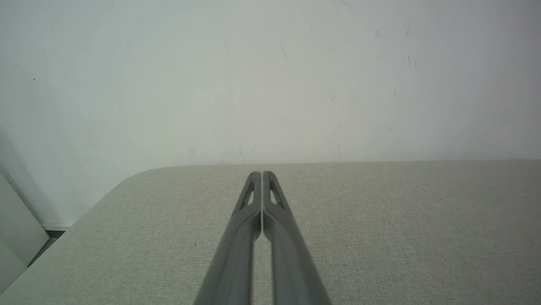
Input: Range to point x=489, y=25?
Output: 409mm.
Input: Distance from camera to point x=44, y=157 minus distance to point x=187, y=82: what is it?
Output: 104mm.
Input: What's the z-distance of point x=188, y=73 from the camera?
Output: 468mm.
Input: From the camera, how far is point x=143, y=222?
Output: 298mm.
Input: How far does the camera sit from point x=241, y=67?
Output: 460mm.
